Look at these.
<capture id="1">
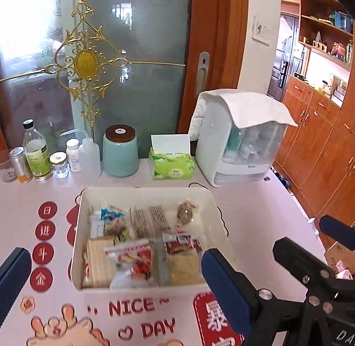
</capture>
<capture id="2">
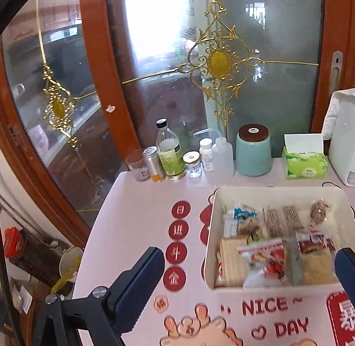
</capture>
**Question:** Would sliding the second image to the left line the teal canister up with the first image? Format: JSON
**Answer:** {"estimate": "yes"}

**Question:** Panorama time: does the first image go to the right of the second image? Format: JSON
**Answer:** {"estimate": "yes"}

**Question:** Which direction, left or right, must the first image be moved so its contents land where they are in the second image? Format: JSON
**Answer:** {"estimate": "right"}

